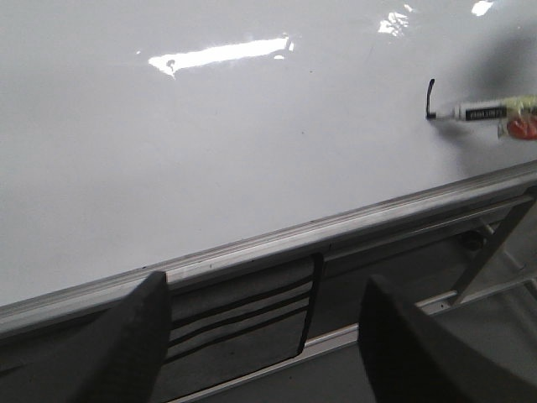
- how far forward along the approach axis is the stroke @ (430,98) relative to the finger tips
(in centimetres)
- 25.0 centimetres
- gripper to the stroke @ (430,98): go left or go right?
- right
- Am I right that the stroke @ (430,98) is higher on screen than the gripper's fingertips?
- yes
